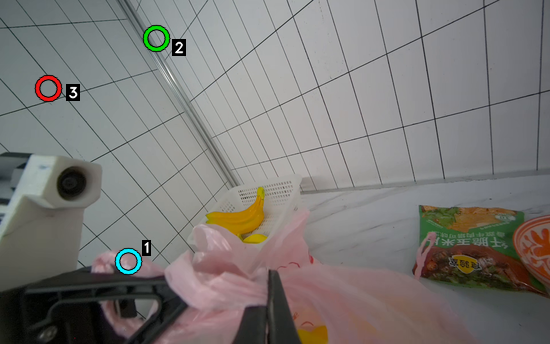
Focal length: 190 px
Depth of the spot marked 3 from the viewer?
approx. 53 cm

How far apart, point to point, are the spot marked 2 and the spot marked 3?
approx. 36 cm

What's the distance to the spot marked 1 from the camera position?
approx. 11 cm

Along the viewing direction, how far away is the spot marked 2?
approx. 71 cm

